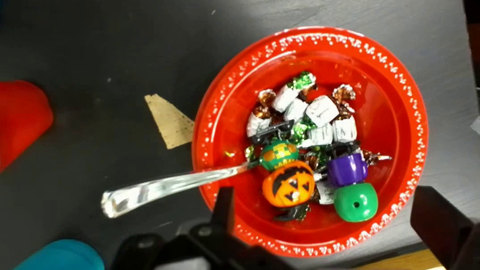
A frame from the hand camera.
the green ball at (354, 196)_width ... 1.3in
